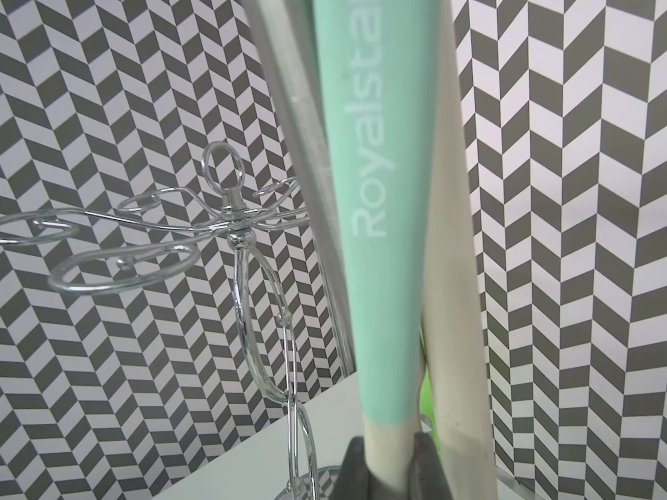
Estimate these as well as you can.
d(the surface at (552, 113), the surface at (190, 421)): 57 cm
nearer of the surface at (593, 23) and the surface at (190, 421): the surface at (593, 23)
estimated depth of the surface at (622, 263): 22 cm
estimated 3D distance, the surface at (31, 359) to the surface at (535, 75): 57 cm
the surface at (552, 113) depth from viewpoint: 23 cm
